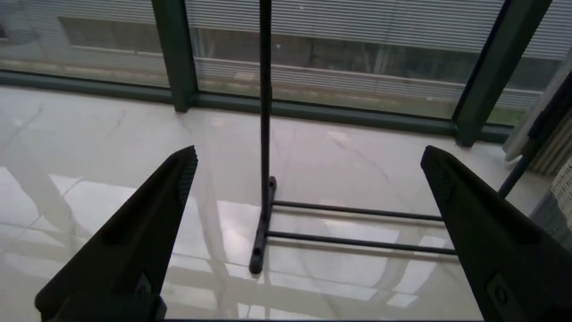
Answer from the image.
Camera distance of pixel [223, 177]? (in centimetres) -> 117.8 centimetres
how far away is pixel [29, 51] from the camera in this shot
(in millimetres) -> 1699 millimetres
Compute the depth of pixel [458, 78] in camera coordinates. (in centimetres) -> 142.6 centimetres
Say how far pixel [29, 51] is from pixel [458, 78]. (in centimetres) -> 236.2 centimetres
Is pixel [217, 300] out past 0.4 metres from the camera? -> yes
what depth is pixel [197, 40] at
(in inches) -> 59.0 inches
